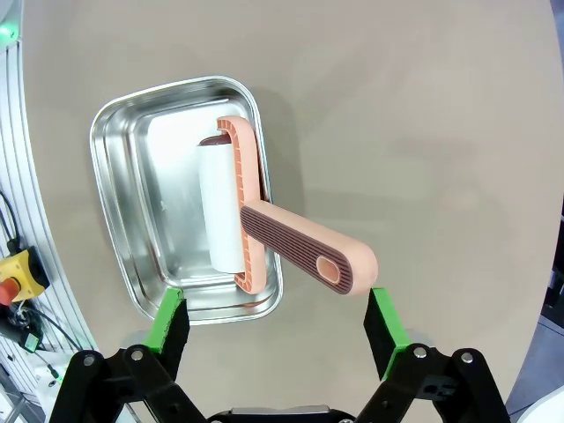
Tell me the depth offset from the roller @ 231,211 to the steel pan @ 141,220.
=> Roughly 0.035 meters farther from the camera.
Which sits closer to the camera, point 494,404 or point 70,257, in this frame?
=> Point 494,404 sits closer.
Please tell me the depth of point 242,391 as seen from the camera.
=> The depth is 0.346 meters.
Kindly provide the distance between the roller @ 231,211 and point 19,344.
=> About 0.568 meters, straight-line.
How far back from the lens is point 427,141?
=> 0.265 meters.
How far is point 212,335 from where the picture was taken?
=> Looks like 0.320 meters.
